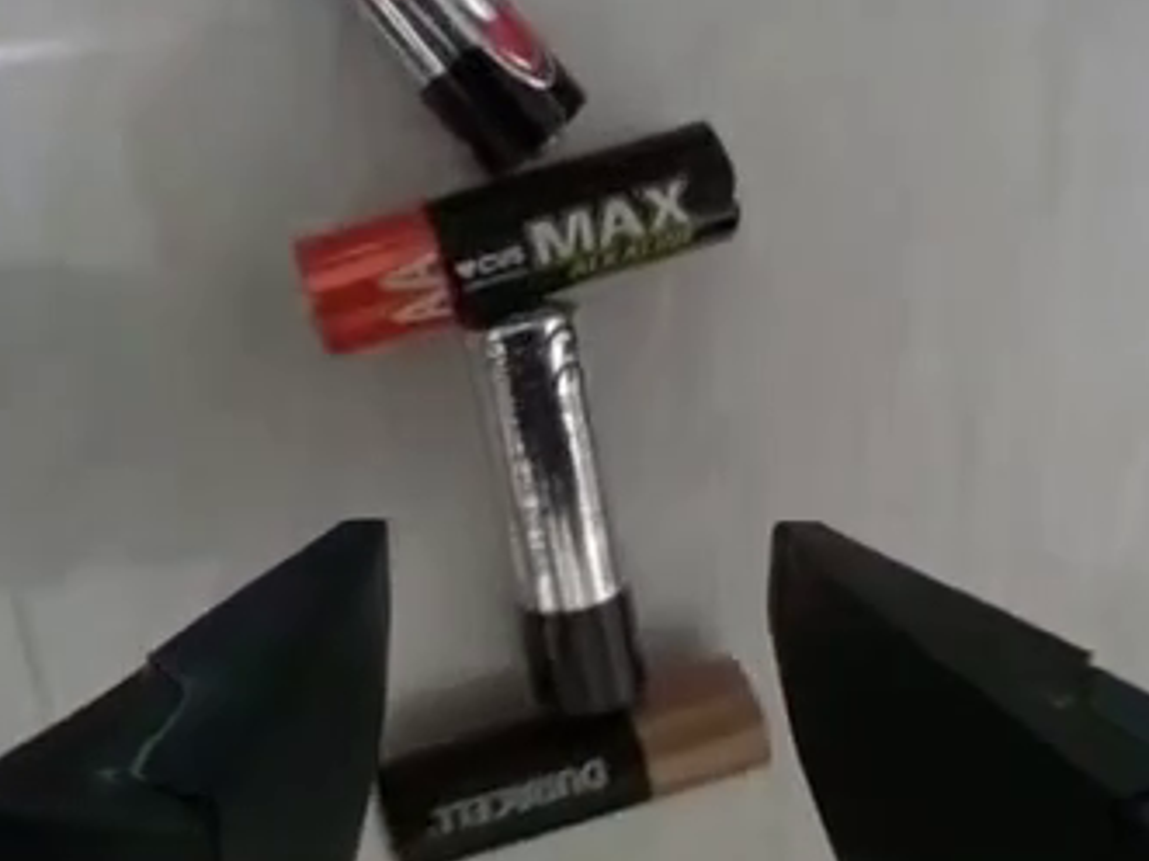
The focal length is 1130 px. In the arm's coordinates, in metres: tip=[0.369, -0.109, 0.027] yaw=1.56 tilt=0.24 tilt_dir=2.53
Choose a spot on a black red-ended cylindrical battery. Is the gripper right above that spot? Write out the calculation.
Black red-ended cylindrical battery: pixel (459, 262)
Going straight down, the gripper lands at: (524, 498)
Offset right in the picture ≈ -0.008 m
Offset up in the picture ≈ 0.028 m
Picture right, in the arm's axes = (cos(yaw), sin(yaw)) = (cos(1.56), sin(1.56)) = (0.011, 1.000)
Picture up, in the arm's axes = (-sin(yaw), cos(yaw)) = (-1.000, 0.011)
Move = offset right × picture right + offset up × picture up = -0.008 × (0.011, 1.000) + 0.028 × (-1.000, 0.011) = (-0.028, -0.008) m
Target = tip + move = (0.369, -0.109) + (-0.028, -0.008) = (0.341, -0.117) m
Distance to move = √((-0.028)² + (-0.008)²) = 0.029 m
Lined up (within 0.02 m)? 0.029 ≥ 0.02, so no
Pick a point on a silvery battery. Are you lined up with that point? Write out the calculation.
Silvery battery: pixel (581, 644)
Going straight down, the gripper lands at: (524, 498)
Offset right in the picture ≈ 0.007 m
Offset up in the picture ≈ -0.018 m
Picture right, in the arm's axes = (cos(yaw), sin(yaw)) = (cos(1.56), sin(1.56)) = (0.011, 1.000)
Picture up, in the arm's axes = (-sin(yaw), cos(yaw)) = (-1.000, 0.011)
Move = offset right × picture right + offset up × picture up = 0.007 × (0.011, 1.000) + (-0.018) × (-1.000, 0.011) = (0.018, 0.007) m
Target = tip + move = (0.369, -0.109) + (0.018, 0.007) = (0.387, -0.102) m
Distance to move = √(0.018² + 0.007²) = 0.019 m
Lined up (within 0.02 m)? 0.019 < 0.02, so yes
